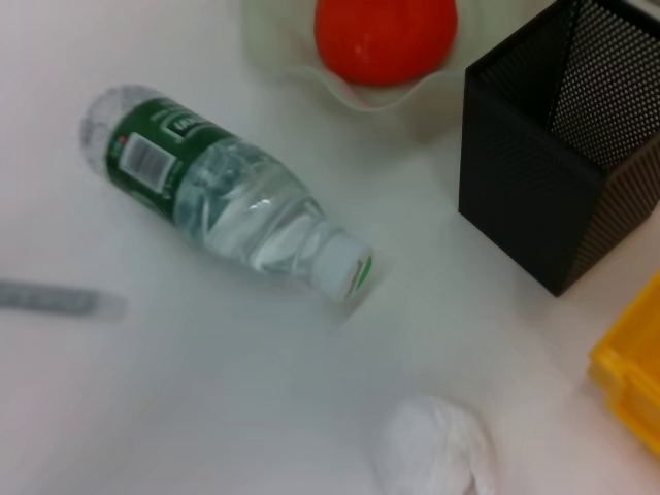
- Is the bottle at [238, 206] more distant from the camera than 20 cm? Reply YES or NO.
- YES
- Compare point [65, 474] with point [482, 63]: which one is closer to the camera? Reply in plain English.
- Point [482, 63] sits closer.
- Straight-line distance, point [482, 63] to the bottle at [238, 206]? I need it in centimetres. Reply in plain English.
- ~13.2 cm
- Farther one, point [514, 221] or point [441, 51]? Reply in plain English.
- Point [441, 51] is farther.
